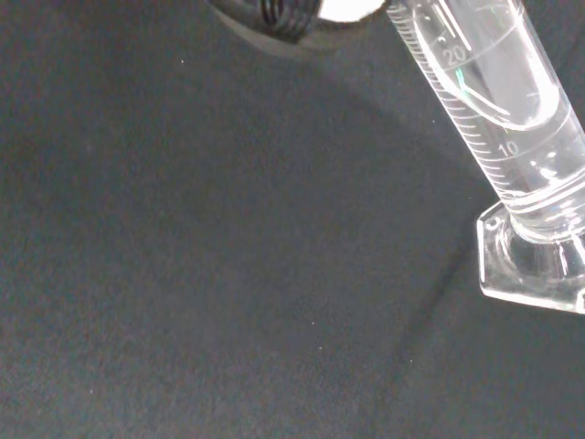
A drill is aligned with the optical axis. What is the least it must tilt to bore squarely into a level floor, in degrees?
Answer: ~11 deg
